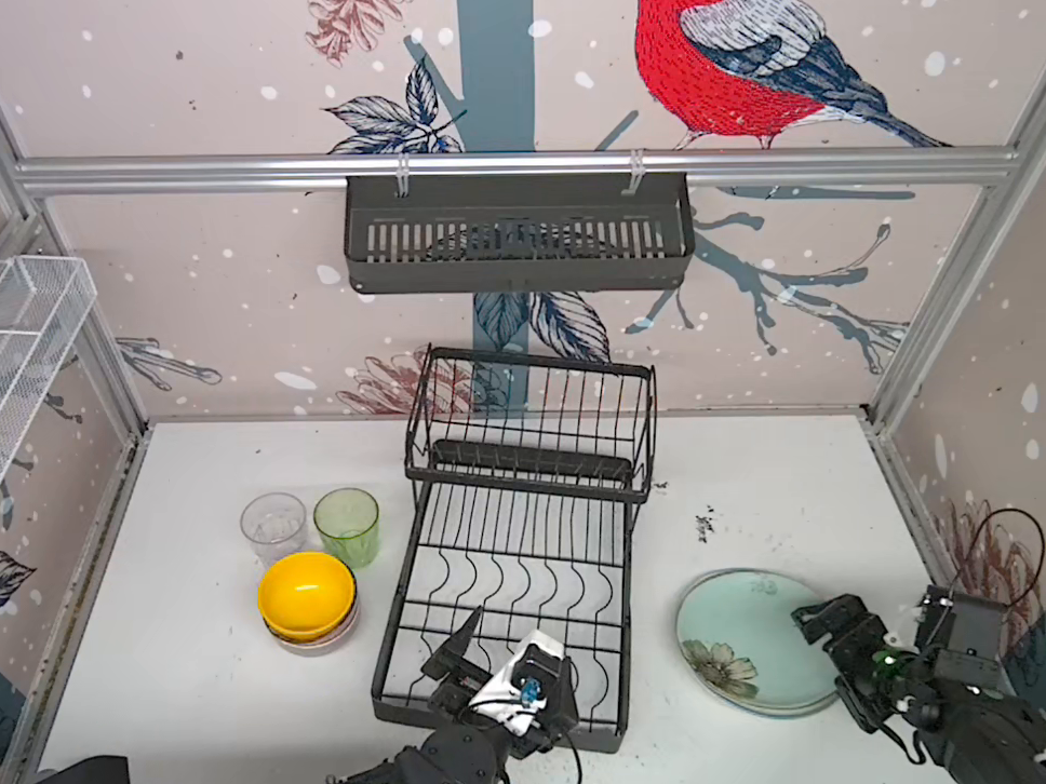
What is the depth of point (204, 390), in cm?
123.8
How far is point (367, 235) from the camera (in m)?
0.958
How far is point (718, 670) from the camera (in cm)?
91.4
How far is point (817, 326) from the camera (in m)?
1.162
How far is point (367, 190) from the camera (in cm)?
93.5
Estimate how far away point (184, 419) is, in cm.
127.8
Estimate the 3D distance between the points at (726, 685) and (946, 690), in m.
0.287
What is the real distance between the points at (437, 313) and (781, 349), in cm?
52.8
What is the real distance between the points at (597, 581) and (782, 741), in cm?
28.3
